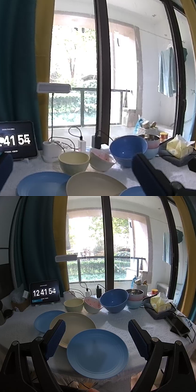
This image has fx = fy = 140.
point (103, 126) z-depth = 0.87 m.
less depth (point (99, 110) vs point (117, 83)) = Point (99, 110).
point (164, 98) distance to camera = 2.65 m.
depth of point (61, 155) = 0.51 m.
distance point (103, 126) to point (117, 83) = 1.79 m.
